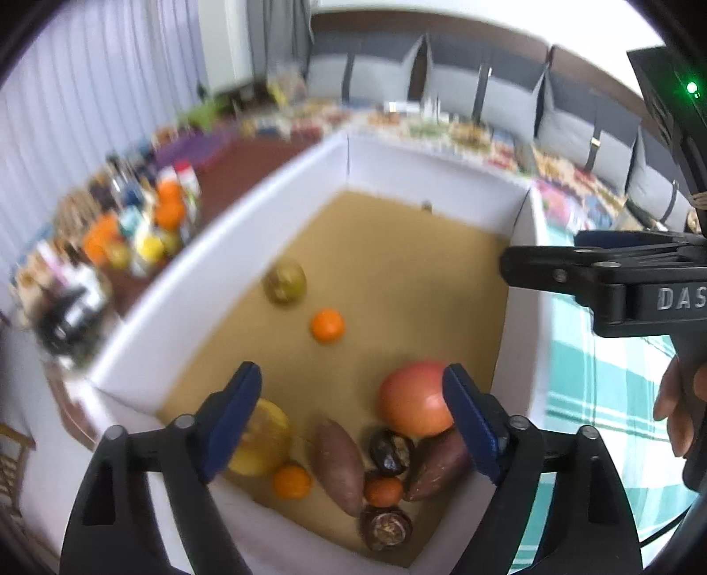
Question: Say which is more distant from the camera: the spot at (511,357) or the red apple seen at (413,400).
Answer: The spot at (511,357), by depth.

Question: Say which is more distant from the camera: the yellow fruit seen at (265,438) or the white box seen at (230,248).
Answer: The white box, by depth.

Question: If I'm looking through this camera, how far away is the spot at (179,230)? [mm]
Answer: Close to 446mm.

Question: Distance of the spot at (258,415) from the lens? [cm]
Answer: Maybe 18.2cm.

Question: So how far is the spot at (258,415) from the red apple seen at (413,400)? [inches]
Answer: Around 4.6in, point to point.

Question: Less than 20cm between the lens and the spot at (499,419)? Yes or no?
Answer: Yes

